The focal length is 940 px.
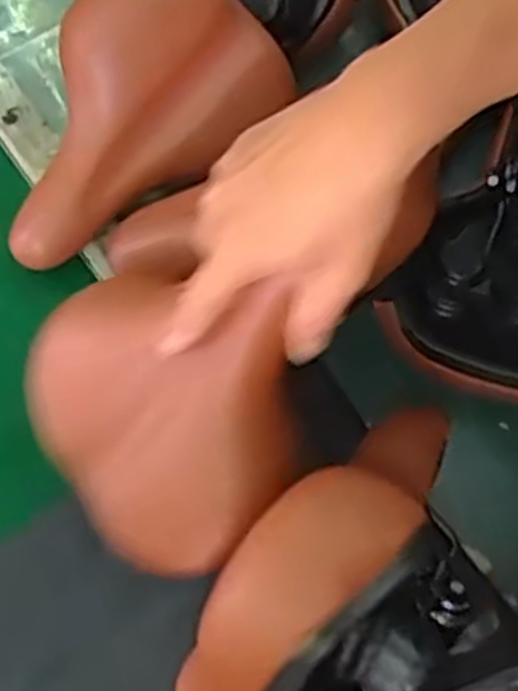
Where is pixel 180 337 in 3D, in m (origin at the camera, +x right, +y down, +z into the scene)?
(-0.043, -0.005, 0.522)

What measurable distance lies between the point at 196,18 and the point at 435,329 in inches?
11.06

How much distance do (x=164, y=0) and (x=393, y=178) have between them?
0.296m

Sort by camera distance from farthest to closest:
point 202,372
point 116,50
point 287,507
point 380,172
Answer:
1. point 116,50
2. point 202,372
3. point 287,507
4. point 380,172

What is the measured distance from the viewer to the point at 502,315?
0.672 meters

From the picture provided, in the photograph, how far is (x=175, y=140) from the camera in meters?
0.692

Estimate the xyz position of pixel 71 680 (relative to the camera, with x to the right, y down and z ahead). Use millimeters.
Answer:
(-118, 207, 614)

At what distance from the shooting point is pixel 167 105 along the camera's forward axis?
2.216 ft

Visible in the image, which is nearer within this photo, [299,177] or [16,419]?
[299,177]

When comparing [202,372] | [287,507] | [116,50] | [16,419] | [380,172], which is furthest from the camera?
[16,419]

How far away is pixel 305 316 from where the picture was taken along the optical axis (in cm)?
51.3

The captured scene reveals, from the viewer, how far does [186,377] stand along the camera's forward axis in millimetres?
551

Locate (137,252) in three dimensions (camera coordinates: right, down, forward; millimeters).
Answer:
(-90, -68, 690)

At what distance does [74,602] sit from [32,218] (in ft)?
0.901

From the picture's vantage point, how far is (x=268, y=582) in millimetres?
467

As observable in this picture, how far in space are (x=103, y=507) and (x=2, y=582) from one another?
96 mm

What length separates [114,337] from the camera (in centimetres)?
57.0

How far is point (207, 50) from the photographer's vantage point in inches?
26.20

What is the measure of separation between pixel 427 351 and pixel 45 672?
1.077 ft

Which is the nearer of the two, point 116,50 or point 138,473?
point 138,473

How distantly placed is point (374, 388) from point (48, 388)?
0.243 metres

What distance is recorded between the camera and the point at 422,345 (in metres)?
0.680

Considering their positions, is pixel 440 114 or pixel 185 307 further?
pixel 185 307
